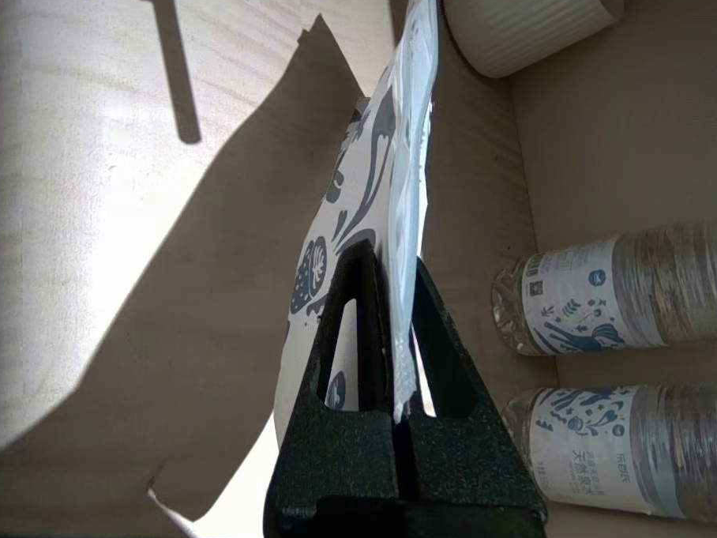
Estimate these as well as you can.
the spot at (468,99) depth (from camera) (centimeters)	38.4
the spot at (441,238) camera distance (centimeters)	32.5
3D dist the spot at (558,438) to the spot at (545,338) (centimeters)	6.1
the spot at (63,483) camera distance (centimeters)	15.9
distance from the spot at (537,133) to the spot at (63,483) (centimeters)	39.7
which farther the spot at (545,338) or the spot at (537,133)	spot at (537,133)
